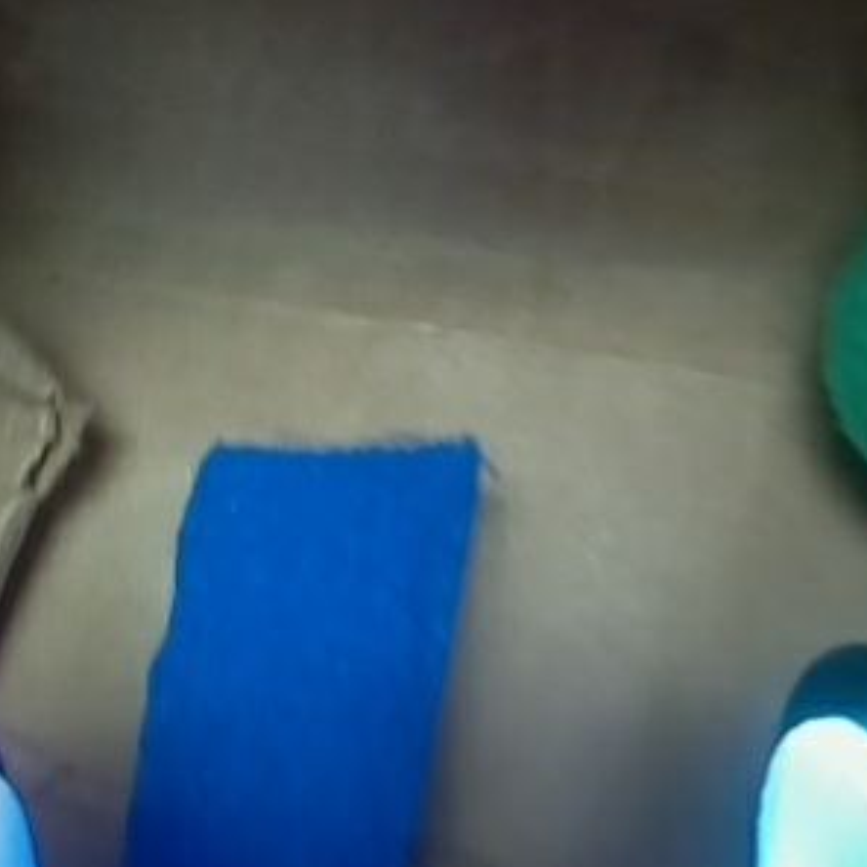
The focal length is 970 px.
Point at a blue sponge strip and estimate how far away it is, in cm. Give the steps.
Pixel: (320, 569)
Edge pixels: (141, 744), (424, 796)
Span in pixels = √((424 - 141)² + (796 - 744)²) = 288 px
True span ≈ 2.7 cm
Depth = focal length · true span / span in pixels = 970 · 2.7 / 288 = 9.1 cm
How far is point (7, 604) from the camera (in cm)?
11.3
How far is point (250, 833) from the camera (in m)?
0.09
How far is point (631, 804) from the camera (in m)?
0.11
